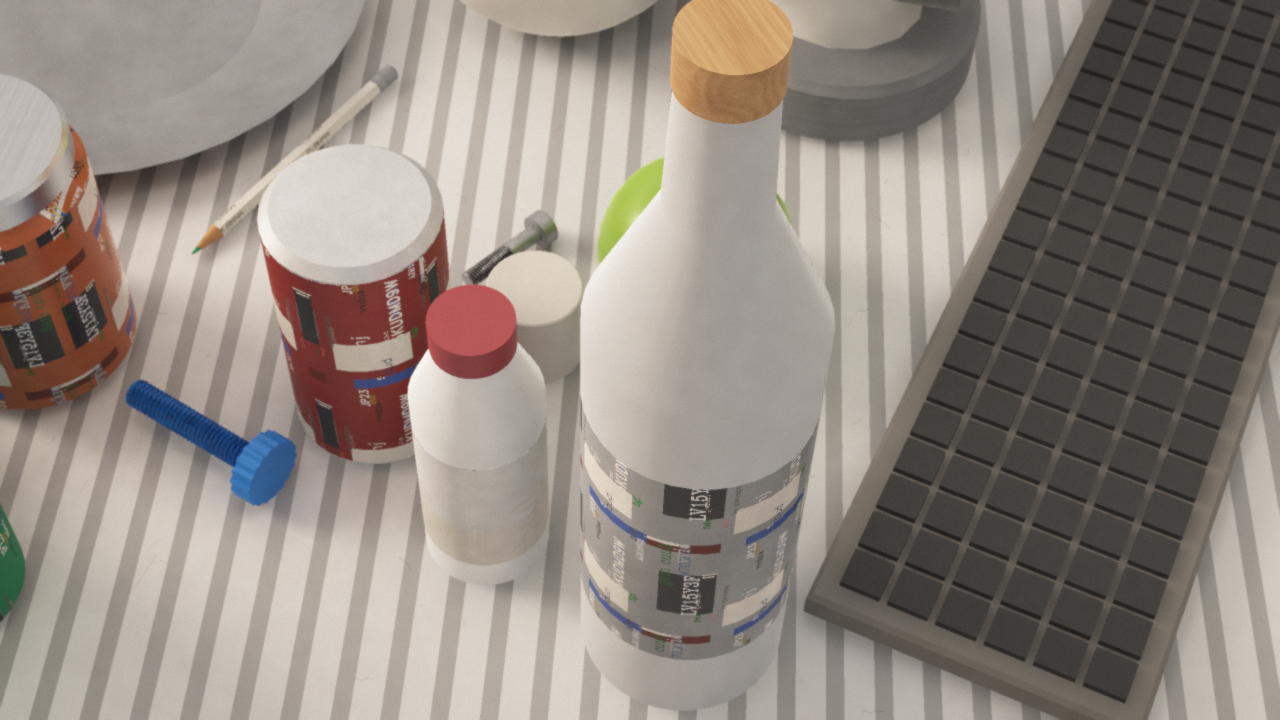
Prompt: How far are the can at x=354, y=291 and the cylinder at x=544, y=308 from each other?
Response: 11.0 centimeters

Prompt: Hey, which is nearer the camera, the keyboard at x=1085, y=375 or the can at x=354, y=291?
Response: The can

Prompt: How far apart, point to point, are pixel x=651, y=258 and pixel x=345, y=117?
Response: 36.7 centimeters

Prompt: nearer the camera? pixel x=471, y=530 or the bolt at x=531, y=235
Response: Pixel x=471, y=530

Prompt: which is deeper pixel x=651, y=258 or pixel x=806, y=132
Response: Pixel x=806, y=132

Prompt: Pixel x=655, y=489 and pixel x=345, y=117: which one is nearer to the camera?
Response: Pixel x=655, y=489

Prompt: How far is the bolt at x=531, y=235 to the keyboard at x=1085, y=375?
Response: 24.0 centimeters

